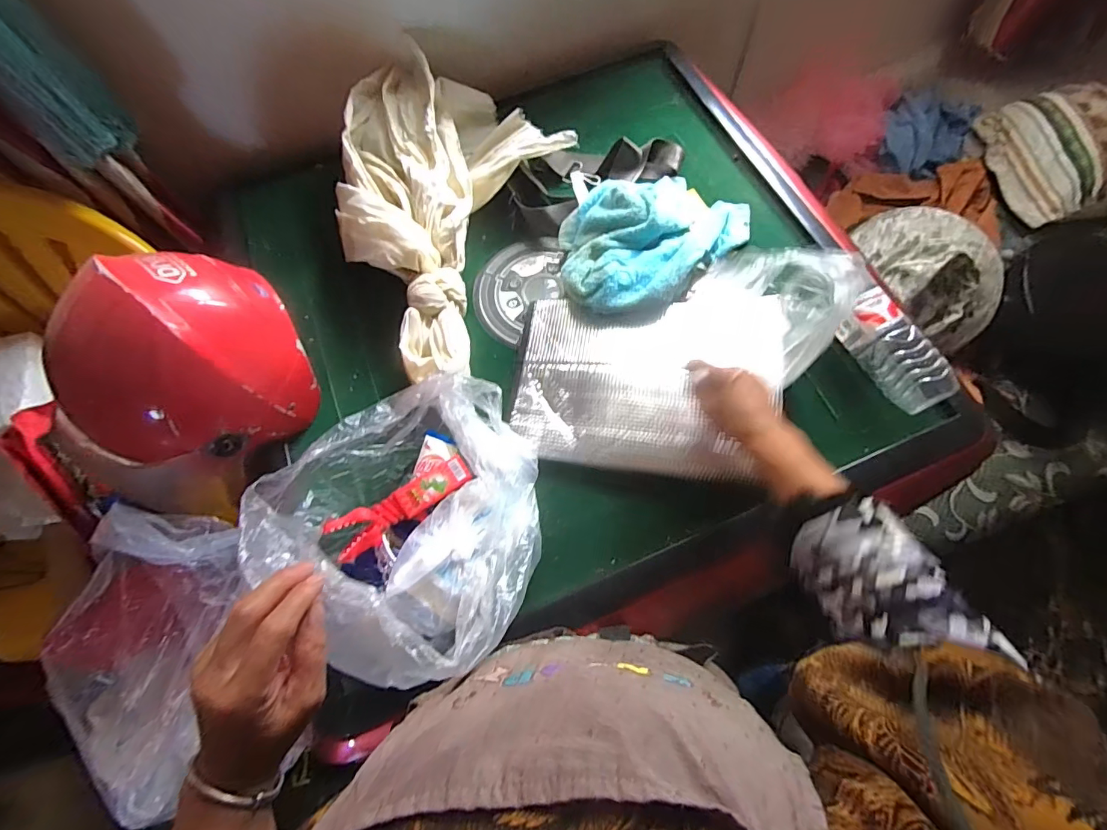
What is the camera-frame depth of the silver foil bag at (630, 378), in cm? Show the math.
Edges: (515, 388), (781, 388)
Actual size parallel to the image plane ≈ 33.2 cm
Size in pixels = 781 - 515 = 266 px
Focal length ≈ 470 px
Distance = focal length · actual size / size in pixels = 470 · 33.2 / 266 = 58.7 cm
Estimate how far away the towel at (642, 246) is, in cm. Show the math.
Edges: (558, 238), (749, 238)
Actual size parallel to the image plane ≈ 26.5 cm
Size in pixels = 749 - 558 = 191 px
Distance = focal length · actual size / size in pixels = 470 · 26.5 / 191 = 65.2 cm
